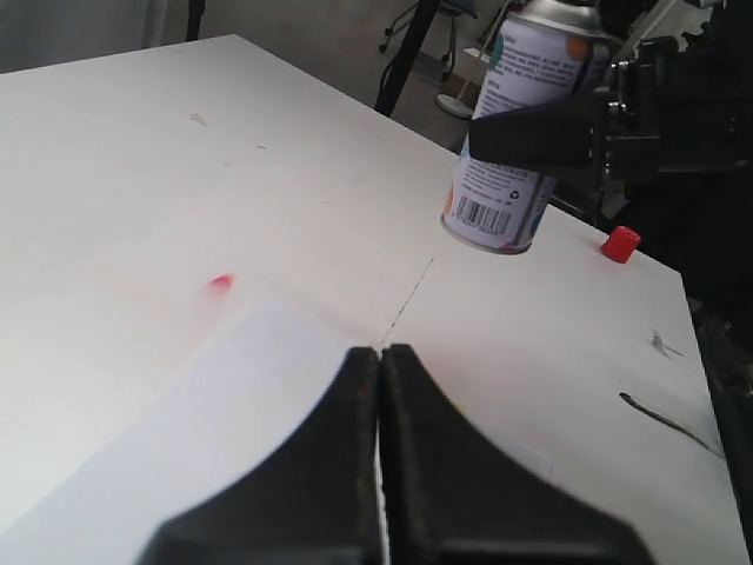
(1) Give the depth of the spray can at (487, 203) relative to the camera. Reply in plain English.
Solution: The image puts the spray can at (487, 203) at a depth of 0.28 m.
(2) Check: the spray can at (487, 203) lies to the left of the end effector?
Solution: nope
